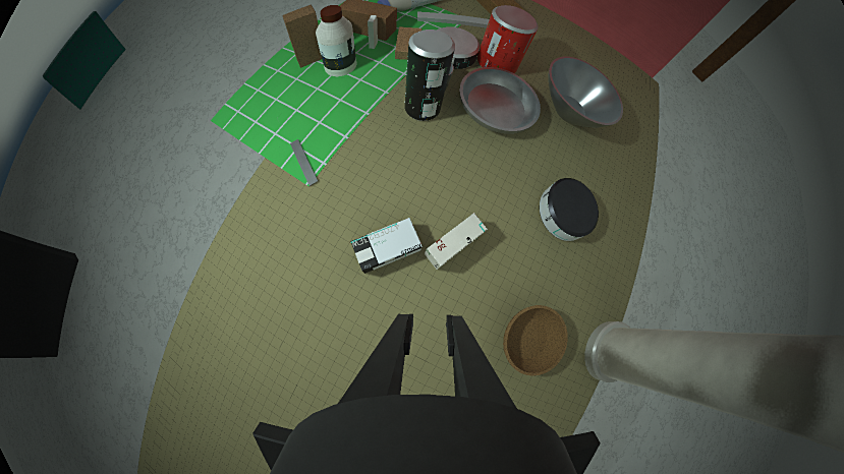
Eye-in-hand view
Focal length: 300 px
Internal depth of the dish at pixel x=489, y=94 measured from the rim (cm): 2
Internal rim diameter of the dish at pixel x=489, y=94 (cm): 12
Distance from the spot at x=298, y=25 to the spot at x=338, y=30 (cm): 7
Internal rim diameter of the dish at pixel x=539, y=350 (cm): 8
